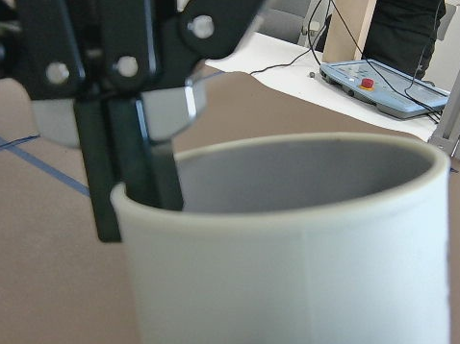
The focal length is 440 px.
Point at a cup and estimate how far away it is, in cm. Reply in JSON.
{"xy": [300, 258], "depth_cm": 9.5}
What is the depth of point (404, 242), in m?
0.103
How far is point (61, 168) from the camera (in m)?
0.450
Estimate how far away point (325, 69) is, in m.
1.154
